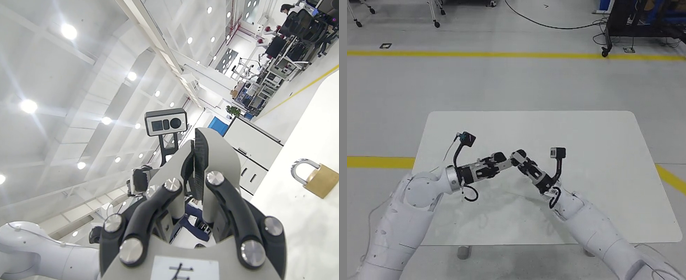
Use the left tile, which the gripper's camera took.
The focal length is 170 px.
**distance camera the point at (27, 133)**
about 308.7 centimeters

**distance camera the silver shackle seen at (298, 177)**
about 23.1 centimeters

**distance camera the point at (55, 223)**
about 440.8 centimeters

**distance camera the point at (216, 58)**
about 609.9 centimeters

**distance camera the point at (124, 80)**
about 400.8 centimeters

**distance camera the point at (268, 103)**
about 545.2 centimeters

